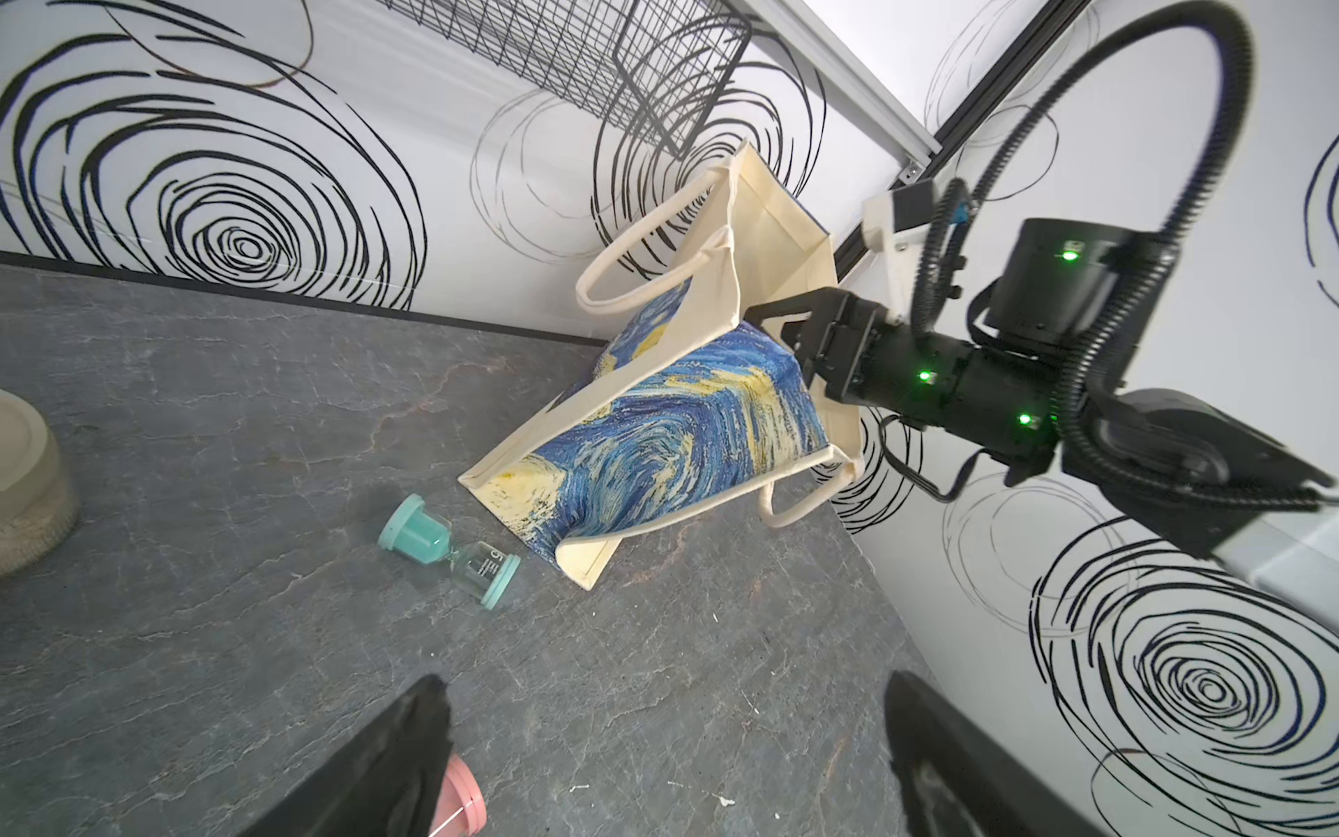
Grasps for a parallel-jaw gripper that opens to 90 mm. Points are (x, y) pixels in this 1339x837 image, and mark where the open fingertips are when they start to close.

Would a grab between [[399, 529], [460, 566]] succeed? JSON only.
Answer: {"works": false, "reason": "finger_hits_object"}

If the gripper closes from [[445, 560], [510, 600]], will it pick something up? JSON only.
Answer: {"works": true}

